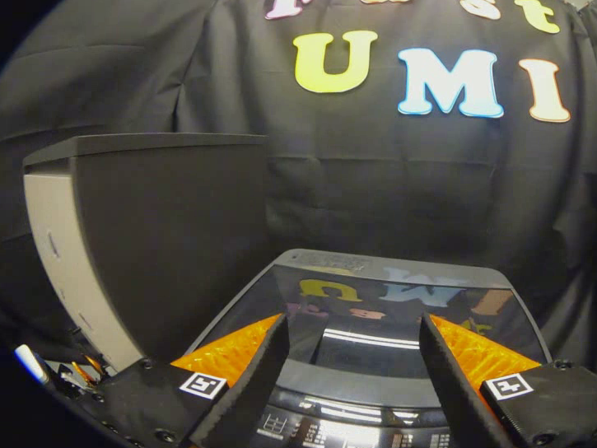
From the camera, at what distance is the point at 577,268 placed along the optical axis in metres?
0.595

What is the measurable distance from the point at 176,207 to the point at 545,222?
3.392 ft

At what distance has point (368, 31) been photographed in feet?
2.387

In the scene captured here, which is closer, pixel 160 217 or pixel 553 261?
pixel 160 217

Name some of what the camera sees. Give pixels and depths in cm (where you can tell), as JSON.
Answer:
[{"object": "tall dark cabinet", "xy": [157, 236], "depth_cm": 24.3}, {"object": "top-loading washing machine", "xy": [363, 393]}, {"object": "control panel", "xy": [355, 442]}]

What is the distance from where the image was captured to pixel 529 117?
1.895 ft

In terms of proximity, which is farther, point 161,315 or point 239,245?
point 239,245

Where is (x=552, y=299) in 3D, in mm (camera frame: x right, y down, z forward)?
(985, 378, 677)

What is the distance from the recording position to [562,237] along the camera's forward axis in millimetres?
619

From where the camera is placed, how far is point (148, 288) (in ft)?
0.764

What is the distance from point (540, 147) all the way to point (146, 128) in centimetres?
143.0

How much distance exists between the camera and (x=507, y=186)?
670mm

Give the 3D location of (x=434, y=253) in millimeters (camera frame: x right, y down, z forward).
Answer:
(452, 118, 822)

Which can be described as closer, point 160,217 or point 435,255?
point 160,217

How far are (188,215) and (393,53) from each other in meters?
0.903

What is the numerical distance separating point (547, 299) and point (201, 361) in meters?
1.205

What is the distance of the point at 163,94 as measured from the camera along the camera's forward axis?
86.8cm

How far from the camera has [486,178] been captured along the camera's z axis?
2.282 ft
